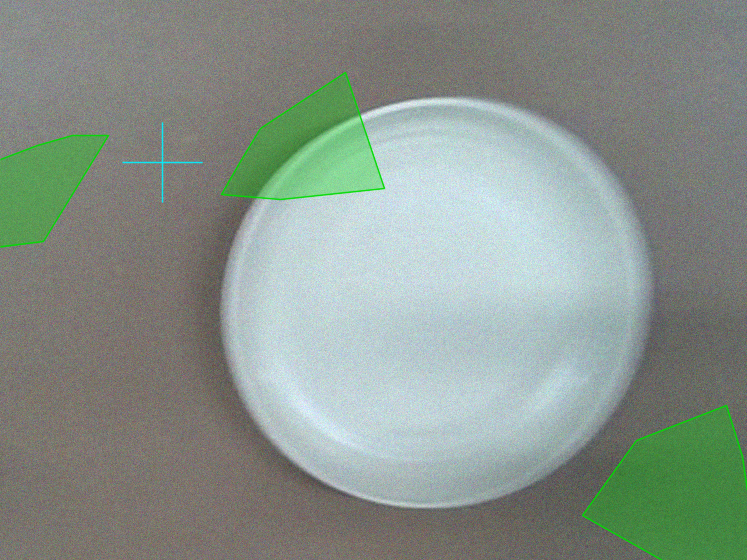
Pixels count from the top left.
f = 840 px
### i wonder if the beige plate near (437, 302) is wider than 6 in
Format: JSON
{"result": true}

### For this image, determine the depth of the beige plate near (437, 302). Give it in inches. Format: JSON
{"result_in": 16.5}

